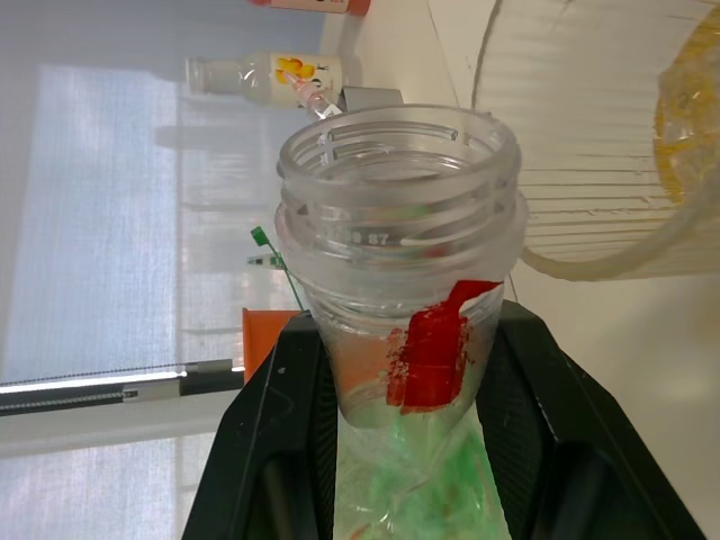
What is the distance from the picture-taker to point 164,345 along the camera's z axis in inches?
27.44

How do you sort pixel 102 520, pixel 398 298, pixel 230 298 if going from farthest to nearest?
pixel 230 298 → pixel 102 520 → pixel 398 298

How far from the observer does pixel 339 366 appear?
73 mm

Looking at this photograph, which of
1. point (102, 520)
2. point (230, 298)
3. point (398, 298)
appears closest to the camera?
point (398, 298)

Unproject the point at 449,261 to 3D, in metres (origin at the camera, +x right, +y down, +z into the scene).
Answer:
(0.012, -0.001, 0.062)

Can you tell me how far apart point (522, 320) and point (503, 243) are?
0.62 inches

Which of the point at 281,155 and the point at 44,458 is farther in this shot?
the point at 44,458

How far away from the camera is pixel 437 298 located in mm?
63

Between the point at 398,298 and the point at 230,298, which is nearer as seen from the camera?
the point at 398,298

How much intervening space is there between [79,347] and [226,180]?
37.3 cm

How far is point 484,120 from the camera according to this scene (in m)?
0.076

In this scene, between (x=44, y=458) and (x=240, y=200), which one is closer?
(x=44, y=458)

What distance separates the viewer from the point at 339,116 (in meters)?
0.076

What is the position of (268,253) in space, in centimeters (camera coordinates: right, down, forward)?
(-6.8, -1.2, 33.2)

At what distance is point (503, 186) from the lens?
64 mm

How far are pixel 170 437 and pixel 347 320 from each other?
674 millimetres

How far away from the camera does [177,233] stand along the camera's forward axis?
2.541ft

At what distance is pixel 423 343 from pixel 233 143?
0.879 m

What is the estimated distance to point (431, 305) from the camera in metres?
0.064

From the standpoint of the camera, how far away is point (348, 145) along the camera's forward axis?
0.250 ft

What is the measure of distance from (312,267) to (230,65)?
514 millimetres

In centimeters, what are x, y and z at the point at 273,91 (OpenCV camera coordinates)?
(-9.9, -20.4, 50.9)

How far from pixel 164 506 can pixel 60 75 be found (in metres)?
0.811
